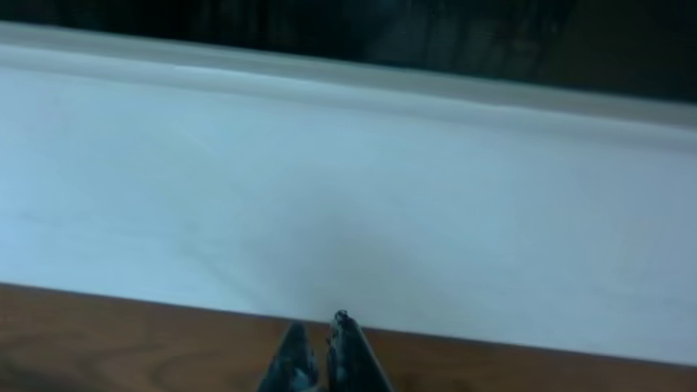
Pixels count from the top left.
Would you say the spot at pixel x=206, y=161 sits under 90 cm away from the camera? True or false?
True.
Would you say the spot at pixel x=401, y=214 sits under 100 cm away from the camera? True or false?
True.
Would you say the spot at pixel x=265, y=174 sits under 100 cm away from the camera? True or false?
True.
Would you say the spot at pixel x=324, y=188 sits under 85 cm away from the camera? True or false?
True.
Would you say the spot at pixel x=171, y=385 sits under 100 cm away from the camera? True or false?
True.
